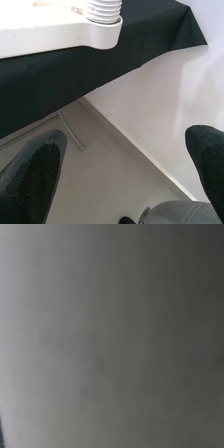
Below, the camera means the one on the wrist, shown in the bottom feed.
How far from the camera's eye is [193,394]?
2.04 inches

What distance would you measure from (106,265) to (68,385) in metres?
0.019

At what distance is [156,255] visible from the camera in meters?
0.045

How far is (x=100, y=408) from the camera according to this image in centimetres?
5.4

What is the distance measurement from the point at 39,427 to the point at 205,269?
0.036 metres

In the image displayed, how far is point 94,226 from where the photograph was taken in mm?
44

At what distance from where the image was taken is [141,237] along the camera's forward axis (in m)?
0.044

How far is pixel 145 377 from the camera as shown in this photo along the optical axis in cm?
5.1

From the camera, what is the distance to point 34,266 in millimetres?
49

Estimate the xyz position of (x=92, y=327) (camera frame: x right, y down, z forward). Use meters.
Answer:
(-0.003, -0.001, 0.049)

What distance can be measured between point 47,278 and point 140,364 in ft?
0.058

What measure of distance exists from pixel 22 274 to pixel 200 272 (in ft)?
0.080

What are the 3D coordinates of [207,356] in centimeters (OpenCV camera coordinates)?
(1.3, 0.3, 5.0)

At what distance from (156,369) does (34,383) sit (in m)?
0.020

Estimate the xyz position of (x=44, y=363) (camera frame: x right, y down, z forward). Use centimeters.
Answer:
(-1.0, 0.4, 5.4)

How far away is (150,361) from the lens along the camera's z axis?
50 millimetres

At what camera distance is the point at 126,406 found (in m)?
0.053
